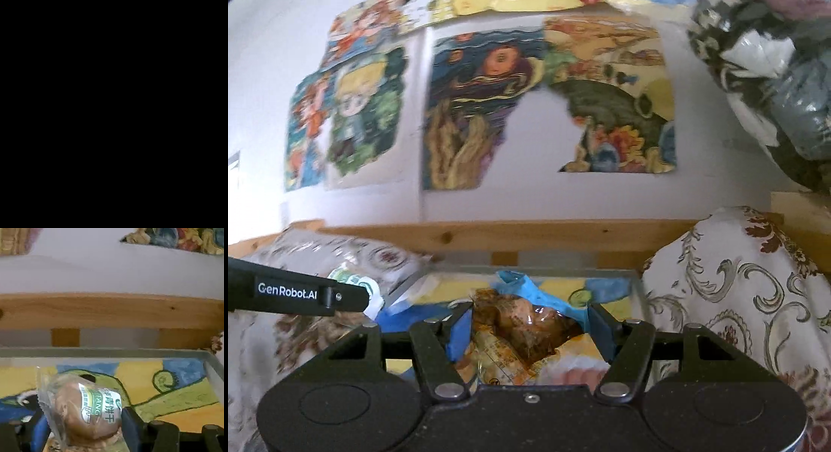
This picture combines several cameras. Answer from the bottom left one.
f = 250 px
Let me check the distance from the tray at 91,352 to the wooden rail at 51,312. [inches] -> About 3.5 in.
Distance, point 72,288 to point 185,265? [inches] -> About 9.1 in.
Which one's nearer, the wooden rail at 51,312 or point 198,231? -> The wooden rail at 51,312.
